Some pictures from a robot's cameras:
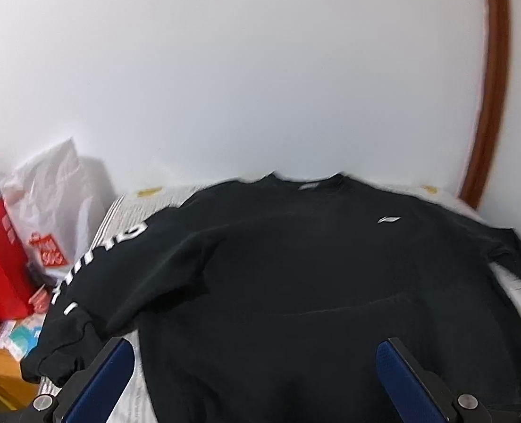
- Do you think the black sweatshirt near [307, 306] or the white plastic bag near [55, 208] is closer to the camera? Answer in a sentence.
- I'd say the black sweatshirt.
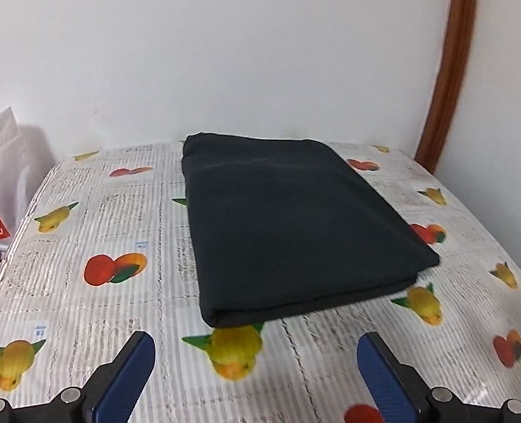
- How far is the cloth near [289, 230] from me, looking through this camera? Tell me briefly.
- Maybe 32 cm.
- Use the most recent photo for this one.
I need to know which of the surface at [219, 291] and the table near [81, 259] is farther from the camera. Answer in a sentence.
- The table near [81, 259] sits farther back.
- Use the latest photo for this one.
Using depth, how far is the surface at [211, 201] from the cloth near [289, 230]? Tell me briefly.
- 11 cm or so.
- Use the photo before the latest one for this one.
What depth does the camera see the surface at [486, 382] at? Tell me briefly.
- About 23 cm from the camera.
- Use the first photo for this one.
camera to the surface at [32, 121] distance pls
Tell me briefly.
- Estimated at 54 cm.
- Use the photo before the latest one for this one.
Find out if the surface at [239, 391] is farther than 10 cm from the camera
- yes
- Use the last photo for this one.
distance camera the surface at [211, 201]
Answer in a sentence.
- It's about 36 cm away.
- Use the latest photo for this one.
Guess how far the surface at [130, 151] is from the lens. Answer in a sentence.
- I'd estimate 57 cm.
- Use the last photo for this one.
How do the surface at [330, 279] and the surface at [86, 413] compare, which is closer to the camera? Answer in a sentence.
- The closer one is the surface at [86, 413].
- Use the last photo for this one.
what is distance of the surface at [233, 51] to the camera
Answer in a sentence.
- Its depth is about 52 cm.
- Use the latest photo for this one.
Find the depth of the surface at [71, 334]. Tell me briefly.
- Depth: 24 cm.
